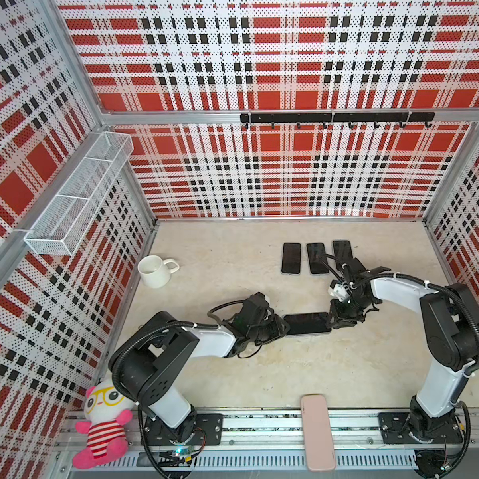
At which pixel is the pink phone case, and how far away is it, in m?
(319, 454), 0.689 m
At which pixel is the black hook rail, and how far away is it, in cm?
(402, 118), 89.8 cm
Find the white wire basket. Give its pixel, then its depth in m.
(58, 227), 0.697 m
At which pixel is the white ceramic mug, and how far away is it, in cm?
(154, 272), 97.4 cm
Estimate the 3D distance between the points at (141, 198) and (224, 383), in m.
0.771
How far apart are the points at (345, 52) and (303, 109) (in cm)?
18.5
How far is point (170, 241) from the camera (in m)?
1.180
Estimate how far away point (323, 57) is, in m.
0.801
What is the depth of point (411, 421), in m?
0.684
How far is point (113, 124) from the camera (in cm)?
92.3
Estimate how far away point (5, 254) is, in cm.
58.3
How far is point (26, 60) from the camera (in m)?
0.665
